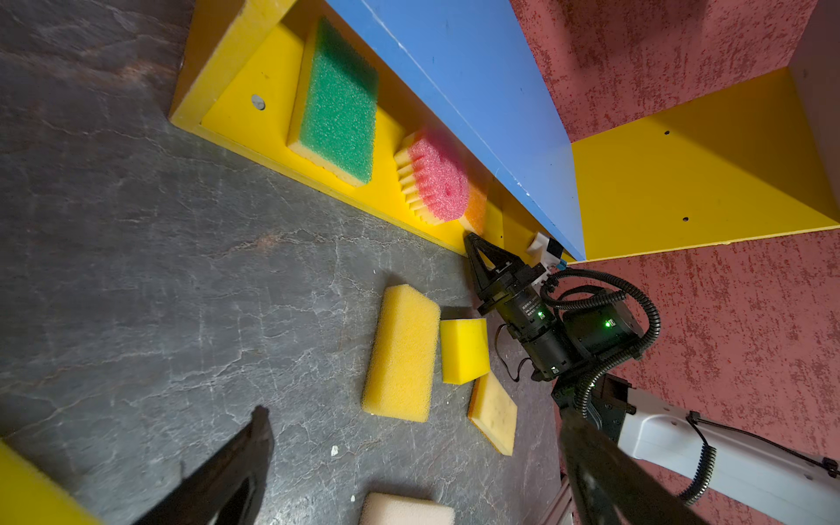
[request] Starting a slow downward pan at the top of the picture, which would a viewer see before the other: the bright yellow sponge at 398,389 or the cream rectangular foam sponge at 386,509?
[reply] the bright yellow sponge
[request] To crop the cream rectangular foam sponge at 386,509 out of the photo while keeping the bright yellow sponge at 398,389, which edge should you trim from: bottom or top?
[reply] bottom
